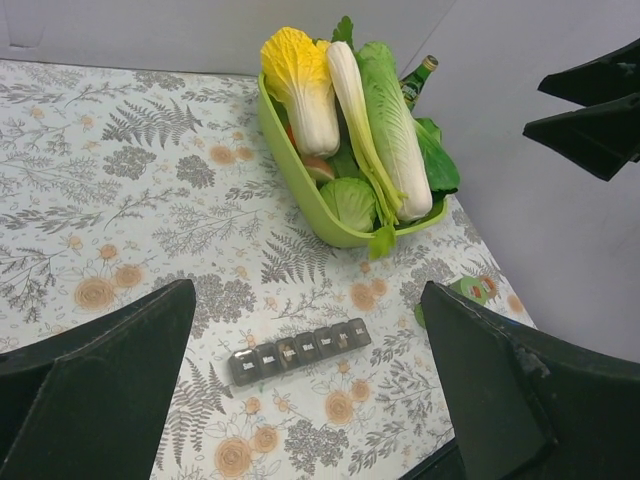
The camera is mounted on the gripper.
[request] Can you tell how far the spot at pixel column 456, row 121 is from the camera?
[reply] Approximately 0.88 metres.
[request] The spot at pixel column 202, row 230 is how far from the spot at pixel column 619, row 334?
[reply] 0.75 metres
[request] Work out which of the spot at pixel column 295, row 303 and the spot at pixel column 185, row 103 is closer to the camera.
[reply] Closer: the spot at pixel column 295, row 303
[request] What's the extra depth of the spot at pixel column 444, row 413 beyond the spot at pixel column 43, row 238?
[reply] Just about 0.13 metres.
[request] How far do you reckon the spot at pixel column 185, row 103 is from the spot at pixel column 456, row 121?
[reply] The distance is about 0.58 metres.
